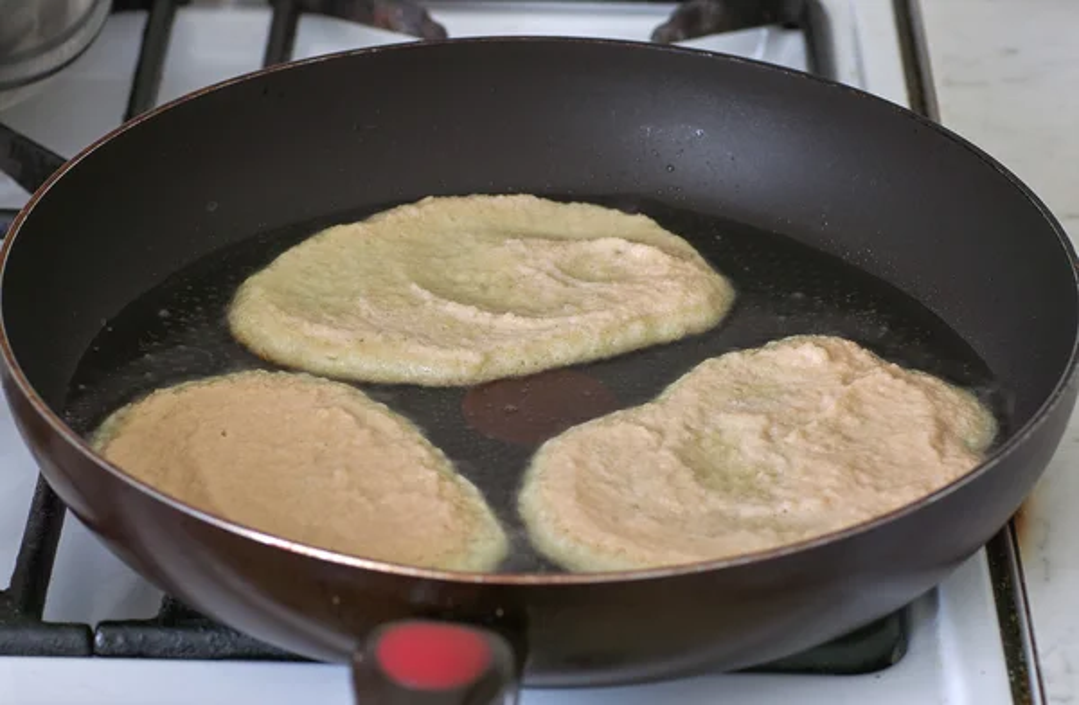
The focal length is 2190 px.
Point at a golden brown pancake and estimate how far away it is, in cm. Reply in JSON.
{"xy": [477, 294], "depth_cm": 59.0}
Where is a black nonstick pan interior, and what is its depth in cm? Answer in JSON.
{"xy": [542, 398], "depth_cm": 55.2}
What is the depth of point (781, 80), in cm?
61.0
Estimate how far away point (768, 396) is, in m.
0.548
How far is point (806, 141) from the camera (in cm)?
61.3
